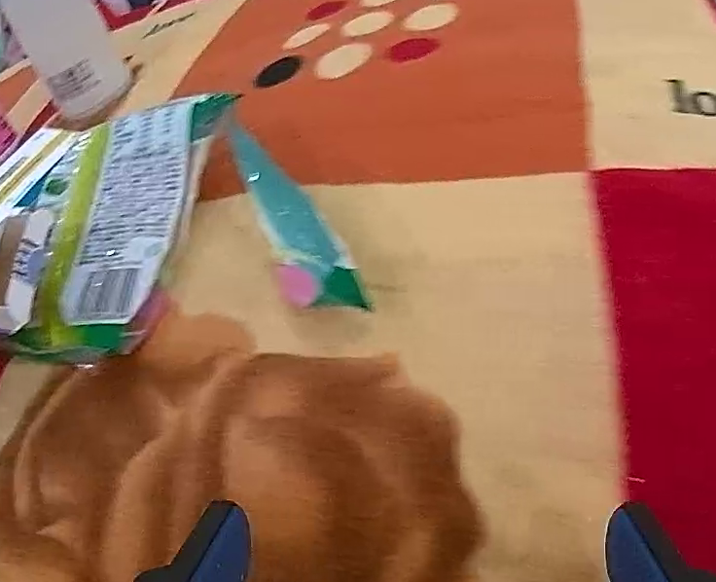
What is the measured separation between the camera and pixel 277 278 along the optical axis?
225 millimetres

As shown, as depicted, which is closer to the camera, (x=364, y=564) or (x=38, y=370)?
(x=364, y=564)

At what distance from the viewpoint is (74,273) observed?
226 mm

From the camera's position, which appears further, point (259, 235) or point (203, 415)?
point (259, 235)

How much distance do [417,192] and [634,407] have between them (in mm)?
121

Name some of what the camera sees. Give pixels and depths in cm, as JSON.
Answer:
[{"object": "tall white canister", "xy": [59, 37], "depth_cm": 37.4}, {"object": "thick blanket", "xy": [463, 269], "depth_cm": 20.2}, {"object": "green snack wrapper", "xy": [131, 230], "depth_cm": 23.2}]

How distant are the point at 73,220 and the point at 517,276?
0.185 meters

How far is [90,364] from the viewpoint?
0.748 feet

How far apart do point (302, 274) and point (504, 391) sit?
83 millimetres

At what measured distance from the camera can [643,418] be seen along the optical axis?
148 millimetres

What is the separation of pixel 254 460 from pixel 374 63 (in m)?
0.229

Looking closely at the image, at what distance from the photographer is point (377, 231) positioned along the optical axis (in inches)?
8.91

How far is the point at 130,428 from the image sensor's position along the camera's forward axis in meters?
0.201

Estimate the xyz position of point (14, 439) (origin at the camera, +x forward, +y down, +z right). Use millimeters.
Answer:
(216, 57, -145)

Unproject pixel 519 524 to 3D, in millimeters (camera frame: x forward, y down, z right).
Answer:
(140, 59, 40)

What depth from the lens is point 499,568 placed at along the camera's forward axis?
0.134 metres

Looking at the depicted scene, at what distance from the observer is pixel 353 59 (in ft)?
1.068

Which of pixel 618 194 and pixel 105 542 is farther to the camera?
pixel 618 194
